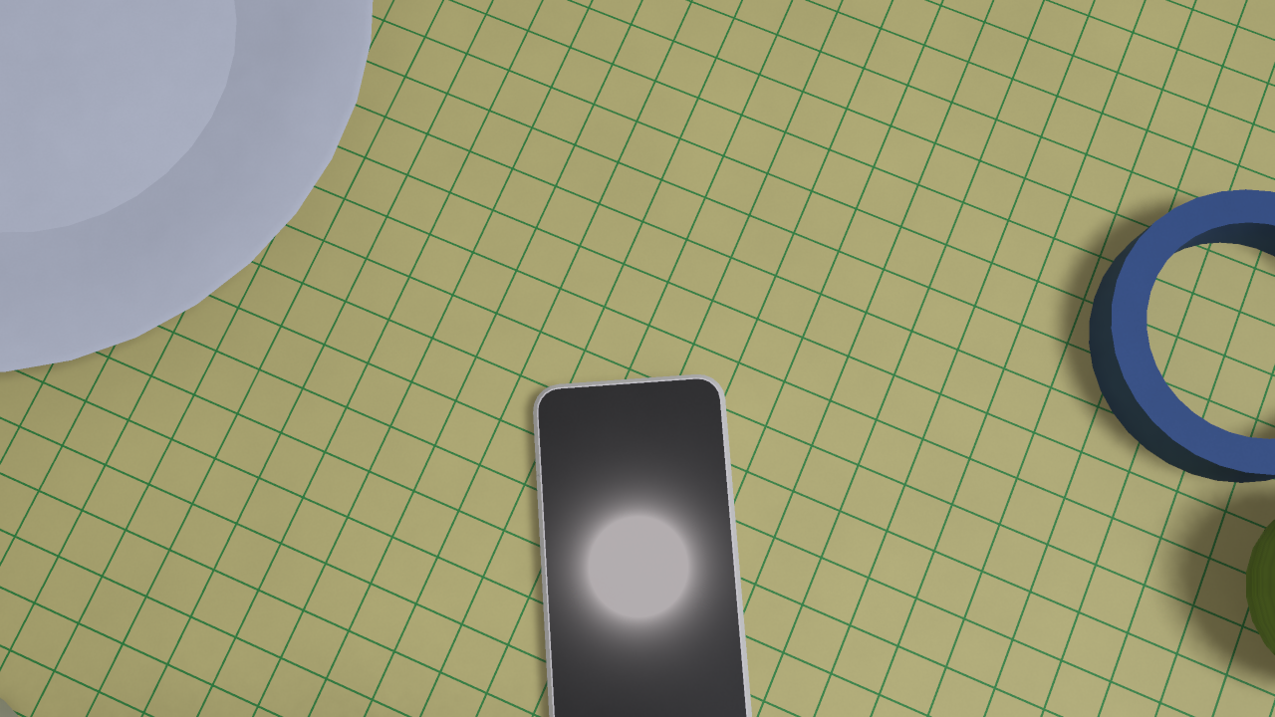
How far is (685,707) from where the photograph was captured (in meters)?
0.437

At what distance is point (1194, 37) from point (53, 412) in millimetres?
446

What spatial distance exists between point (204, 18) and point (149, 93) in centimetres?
3.6

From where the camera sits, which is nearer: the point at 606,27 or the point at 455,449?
the point at 455,449

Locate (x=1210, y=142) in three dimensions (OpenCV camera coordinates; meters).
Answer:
(0.213, -0.080, 0.483)

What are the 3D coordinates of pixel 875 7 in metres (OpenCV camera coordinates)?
(0.091, -0.134, 0.497)

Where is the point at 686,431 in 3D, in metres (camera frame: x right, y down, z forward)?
(0.017, 0.026, 0.456)

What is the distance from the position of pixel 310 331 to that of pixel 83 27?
15.1 cm

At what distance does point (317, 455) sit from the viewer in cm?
46.5

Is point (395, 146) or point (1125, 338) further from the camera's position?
point (395, 146)

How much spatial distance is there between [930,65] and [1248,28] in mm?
121

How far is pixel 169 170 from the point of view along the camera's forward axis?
0.484 meters

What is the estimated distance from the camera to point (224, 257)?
459 mm

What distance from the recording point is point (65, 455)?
1.533ft

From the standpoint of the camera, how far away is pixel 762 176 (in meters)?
0.484

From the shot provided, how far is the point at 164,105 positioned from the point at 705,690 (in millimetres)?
294

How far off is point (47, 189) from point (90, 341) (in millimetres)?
71

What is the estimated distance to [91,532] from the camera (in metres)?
0.461

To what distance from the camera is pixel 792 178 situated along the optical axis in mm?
483

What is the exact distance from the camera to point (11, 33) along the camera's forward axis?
1.632 ft

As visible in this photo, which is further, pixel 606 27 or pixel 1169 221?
pixel 606 27
